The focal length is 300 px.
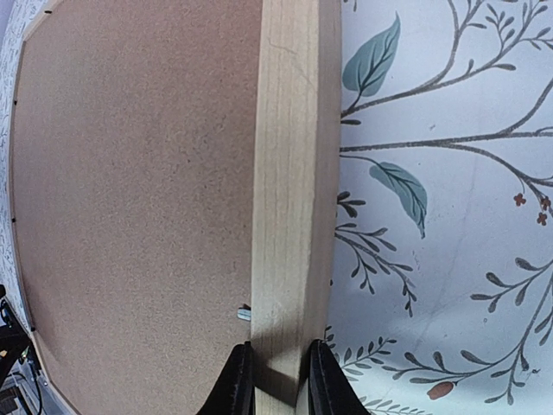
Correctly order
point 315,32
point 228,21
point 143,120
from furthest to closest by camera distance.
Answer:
point 143,120, point 228,21, point 315,32

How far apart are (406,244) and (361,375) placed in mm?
56

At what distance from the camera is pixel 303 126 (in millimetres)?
74

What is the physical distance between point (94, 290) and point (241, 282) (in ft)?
0.396

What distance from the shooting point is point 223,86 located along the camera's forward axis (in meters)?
0.107

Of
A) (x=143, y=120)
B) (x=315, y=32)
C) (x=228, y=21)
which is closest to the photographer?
(x=315, y=32)

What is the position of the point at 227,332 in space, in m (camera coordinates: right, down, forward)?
(-0.022, 0.054, 0.118)

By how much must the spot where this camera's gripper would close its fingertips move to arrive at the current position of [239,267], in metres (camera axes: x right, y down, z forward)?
(-0.016, -0.029, 0.018)

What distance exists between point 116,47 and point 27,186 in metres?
0.171

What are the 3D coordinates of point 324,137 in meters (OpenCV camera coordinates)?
(0.013, -0.019, 0.079)

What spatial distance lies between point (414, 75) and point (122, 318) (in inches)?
7.49

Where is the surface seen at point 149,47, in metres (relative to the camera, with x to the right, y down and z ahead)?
(-0.064, -0.079, 0.123)

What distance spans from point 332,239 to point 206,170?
0.056 m

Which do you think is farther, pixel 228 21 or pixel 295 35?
pixel 228 21

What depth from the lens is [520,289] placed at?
71 millimetres

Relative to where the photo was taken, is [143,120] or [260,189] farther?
[143,120]

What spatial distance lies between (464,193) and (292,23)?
7.2 cm

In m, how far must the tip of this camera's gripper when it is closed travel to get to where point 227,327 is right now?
0.033

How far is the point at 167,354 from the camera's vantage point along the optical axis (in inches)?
5.49

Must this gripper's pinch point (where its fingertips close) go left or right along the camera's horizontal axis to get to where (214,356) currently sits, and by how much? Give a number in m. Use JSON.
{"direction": "left", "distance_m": 0.031}

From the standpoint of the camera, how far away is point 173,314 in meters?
0.132

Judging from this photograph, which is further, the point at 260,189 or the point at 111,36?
the point at 111,36

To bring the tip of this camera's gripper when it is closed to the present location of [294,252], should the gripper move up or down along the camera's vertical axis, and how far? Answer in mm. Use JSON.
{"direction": "up", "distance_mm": 40}

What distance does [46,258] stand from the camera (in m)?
0.195

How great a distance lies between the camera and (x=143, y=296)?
0.140m

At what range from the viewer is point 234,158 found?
0.355 feet

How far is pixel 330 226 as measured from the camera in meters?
0.092
